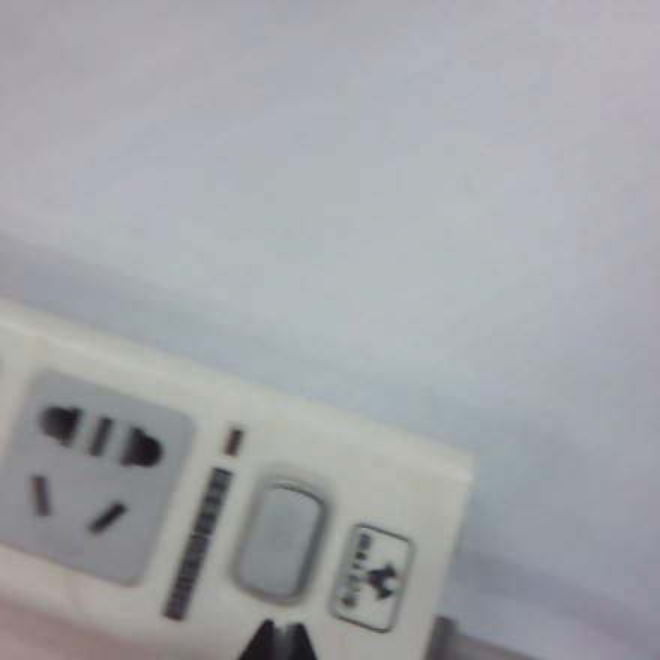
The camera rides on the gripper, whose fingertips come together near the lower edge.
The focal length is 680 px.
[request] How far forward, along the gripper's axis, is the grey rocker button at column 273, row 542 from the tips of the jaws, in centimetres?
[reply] 3.3 cm
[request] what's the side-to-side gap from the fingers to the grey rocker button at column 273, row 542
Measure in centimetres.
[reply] left: 0.5 cm
